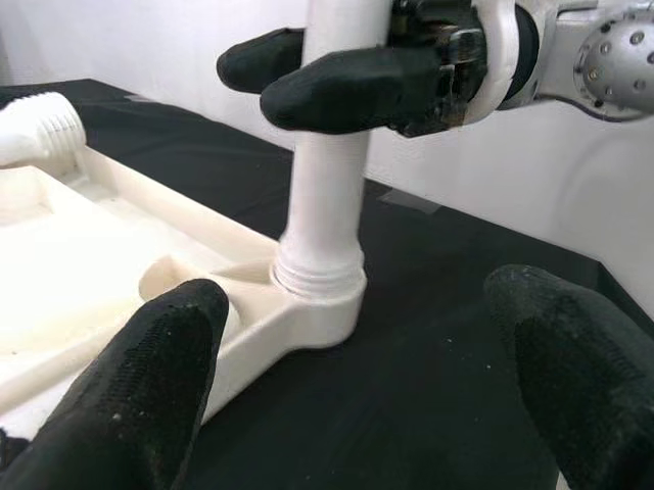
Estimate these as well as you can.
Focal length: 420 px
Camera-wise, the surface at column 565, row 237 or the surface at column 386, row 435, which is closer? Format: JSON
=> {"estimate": "surface at column 386, row 435"}
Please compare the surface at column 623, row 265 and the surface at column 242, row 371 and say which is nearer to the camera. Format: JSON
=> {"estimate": "surface at column 242, row 371"}
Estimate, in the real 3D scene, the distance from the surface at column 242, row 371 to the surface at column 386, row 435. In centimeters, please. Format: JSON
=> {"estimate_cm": 8.3}
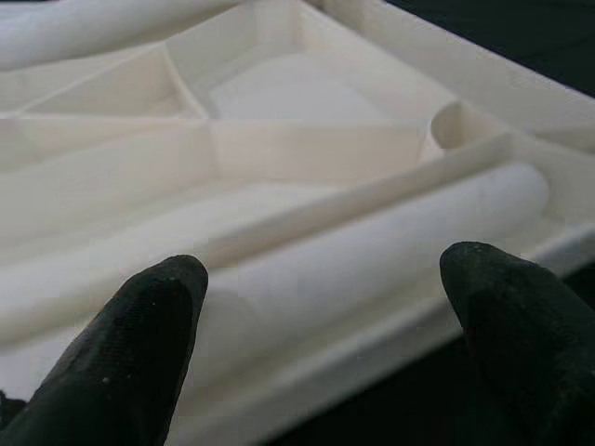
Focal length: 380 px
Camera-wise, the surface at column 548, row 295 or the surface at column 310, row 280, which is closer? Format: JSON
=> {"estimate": "surface at column 548, row 295"}
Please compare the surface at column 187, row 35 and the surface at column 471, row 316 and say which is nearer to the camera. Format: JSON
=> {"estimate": "surface at column 471, row 316"}
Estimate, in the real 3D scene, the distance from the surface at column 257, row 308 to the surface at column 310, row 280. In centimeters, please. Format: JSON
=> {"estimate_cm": 1.6}
